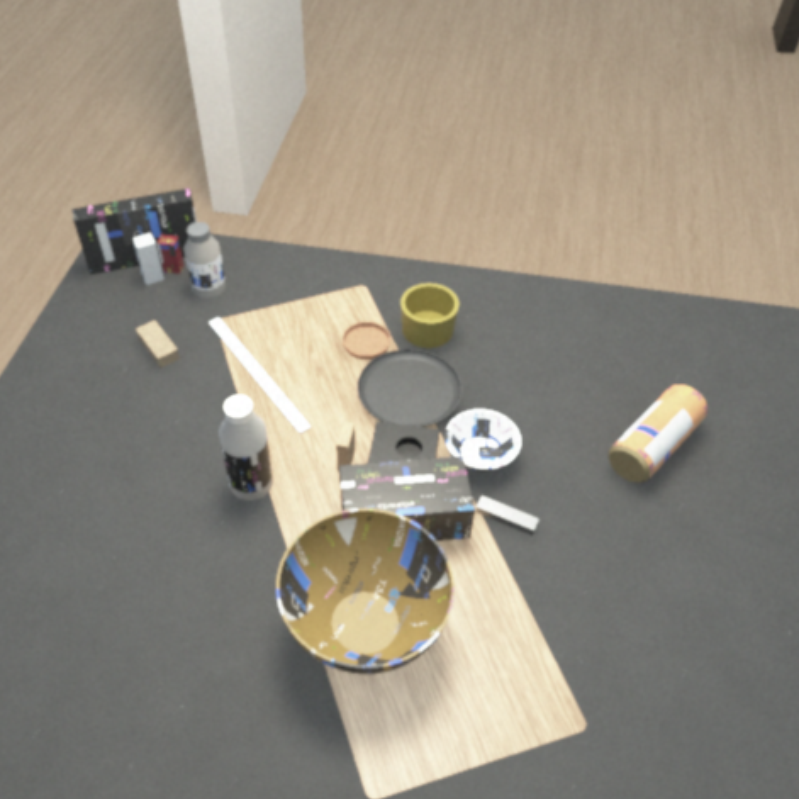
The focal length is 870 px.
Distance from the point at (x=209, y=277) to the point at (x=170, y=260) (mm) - 84 mm
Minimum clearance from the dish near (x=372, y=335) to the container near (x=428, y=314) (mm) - 19 mm
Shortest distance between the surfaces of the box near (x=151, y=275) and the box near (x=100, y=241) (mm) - 18 mm
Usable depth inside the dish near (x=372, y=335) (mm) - 8 mm
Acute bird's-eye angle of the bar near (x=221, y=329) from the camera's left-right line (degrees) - 54°
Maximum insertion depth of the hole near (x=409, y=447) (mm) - 14 mm
